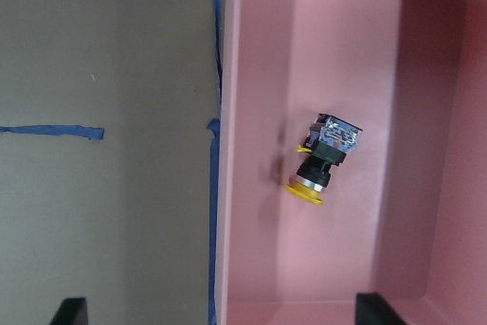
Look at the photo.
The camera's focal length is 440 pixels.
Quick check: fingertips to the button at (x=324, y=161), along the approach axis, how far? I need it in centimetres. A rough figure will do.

~23 centimetres

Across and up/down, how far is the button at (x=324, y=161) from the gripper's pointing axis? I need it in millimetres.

right: 107 millimetres, up: 22 millimetres

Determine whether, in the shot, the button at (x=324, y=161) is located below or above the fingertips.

above

